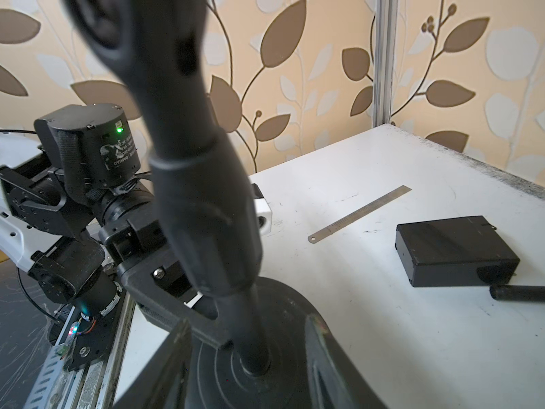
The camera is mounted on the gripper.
Operator check: the black box at (x=451, y=252) left or right of TCP?
right
Along the gripper's pointing direction, how far is the fingertip plane from the black box at (x=451, y=252)? Use centimetres. No need to be exact. Write numbers in words.
sixteen centimetres
